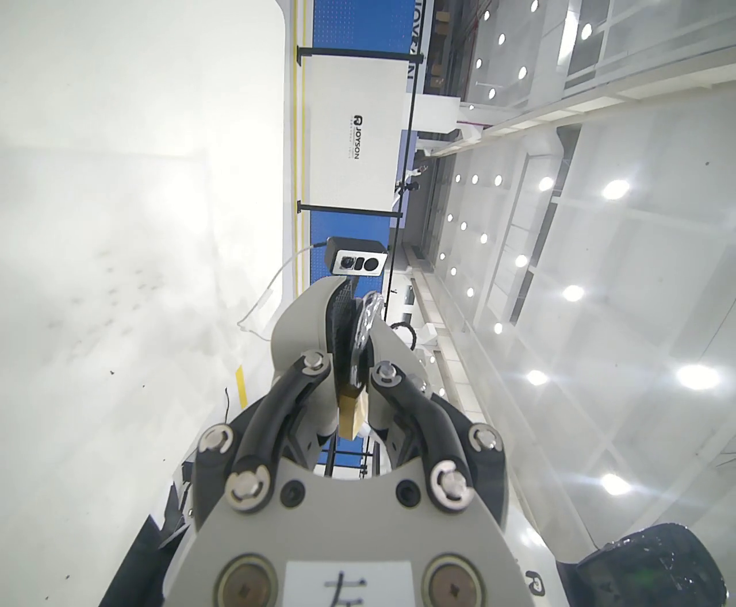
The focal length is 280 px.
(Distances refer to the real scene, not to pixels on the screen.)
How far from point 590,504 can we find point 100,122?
4.87 meters

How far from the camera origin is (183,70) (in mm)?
250

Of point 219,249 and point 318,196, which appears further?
point 318,196

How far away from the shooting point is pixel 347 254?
29.2 cm

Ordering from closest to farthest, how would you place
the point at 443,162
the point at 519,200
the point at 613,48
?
the point at 613,48
the point at 519,200
the point at 443,162

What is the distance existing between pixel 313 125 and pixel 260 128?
8.657 feet

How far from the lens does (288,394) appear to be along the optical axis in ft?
0.27

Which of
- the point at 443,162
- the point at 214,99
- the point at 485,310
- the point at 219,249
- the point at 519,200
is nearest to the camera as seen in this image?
the point at 214,99

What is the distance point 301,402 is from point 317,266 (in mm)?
3251

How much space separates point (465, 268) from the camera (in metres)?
6.07

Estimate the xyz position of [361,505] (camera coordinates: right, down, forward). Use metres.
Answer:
(0.001, 0.043, 0.057)

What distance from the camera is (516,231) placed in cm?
458.0

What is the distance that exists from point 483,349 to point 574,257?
2.33 meters

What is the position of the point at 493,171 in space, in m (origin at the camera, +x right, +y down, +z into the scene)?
(2.597, -2.532, 5.165)

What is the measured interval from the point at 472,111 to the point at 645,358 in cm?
418.9

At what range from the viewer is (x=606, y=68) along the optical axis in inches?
106.17

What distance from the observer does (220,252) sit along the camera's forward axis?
37.6 cm

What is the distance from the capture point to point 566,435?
3.46 m

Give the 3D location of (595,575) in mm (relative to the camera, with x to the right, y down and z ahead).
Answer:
(399, 455, 399)

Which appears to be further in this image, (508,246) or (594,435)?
(508,246)

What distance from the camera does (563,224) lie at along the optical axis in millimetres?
3631

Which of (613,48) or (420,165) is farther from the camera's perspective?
(420,165)

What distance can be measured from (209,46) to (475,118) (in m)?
5.35
